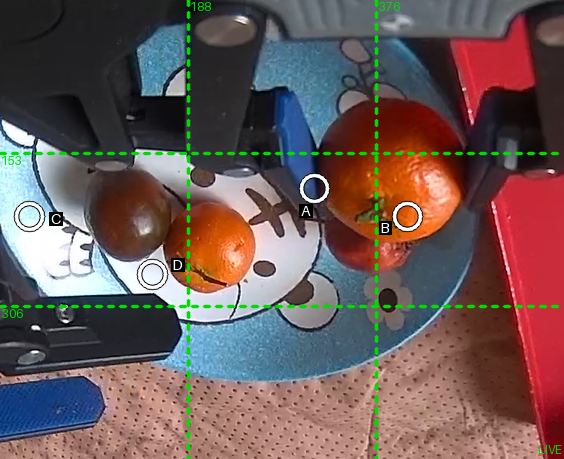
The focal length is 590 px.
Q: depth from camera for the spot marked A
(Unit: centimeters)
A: 15 cm.
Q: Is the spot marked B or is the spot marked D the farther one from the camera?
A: The spot marked D.
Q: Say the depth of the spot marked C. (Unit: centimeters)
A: 25 cm.
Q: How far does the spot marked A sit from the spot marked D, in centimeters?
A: 15 cm.
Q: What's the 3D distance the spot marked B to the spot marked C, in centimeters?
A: 18 cm.
